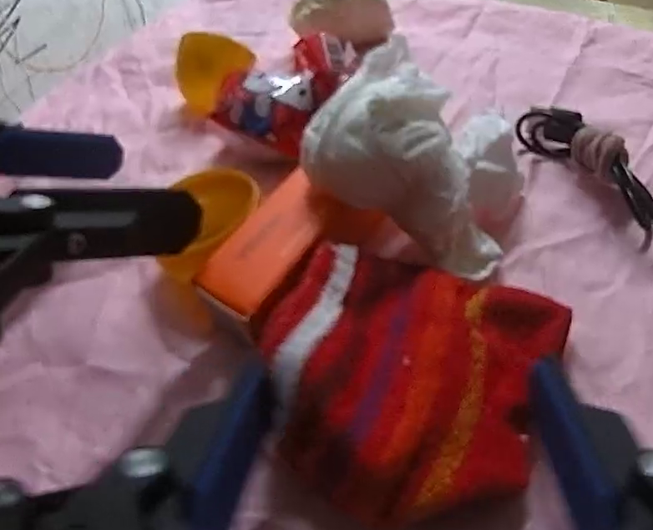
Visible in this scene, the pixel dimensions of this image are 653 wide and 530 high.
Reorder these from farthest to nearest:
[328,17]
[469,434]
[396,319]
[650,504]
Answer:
[328,17]
[396,319]
[469,434]
[650,504]

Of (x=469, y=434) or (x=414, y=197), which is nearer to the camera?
(x=469, y=434)

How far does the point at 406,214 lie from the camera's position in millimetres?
145

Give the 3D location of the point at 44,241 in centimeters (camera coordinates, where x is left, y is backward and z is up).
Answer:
(6.5, -10.5, 0.5)

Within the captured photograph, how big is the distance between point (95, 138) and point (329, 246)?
0.113 meters

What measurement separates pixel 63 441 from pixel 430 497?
0.112 meters

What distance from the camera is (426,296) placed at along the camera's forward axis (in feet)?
0.425

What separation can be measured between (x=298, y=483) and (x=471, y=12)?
10.51 inches

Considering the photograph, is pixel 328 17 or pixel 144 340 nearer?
pixel 144 340

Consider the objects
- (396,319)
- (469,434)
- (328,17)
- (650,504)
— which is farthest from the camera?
(328,17)

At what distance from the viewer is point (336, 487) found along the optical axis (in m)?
0.102

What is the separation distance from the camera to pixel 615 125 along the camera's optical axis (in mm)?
188

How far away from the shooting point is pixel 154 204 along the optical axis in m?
0.132

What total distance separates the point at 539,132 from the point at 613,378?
0.105 meters

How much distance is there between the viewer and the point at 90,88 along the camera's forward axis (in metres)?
0.302

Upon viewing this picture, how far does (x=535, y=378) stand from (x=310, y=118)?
128 millimetres

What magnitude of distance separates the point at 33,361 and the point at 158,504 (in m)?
0.117

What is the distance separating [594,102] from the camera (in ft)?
0.657

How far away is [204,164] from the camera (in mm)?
217

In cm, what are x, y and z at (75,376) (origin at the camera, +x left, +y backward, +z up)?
(8.4, -15.4, -3.7)

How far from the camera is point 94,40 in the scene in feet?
3.548

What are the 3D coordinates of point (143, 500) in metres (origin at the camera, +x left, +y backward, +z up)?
(0.030, -0.071, -0.037)

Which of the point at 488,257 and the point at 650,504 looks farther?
the point at 488,257
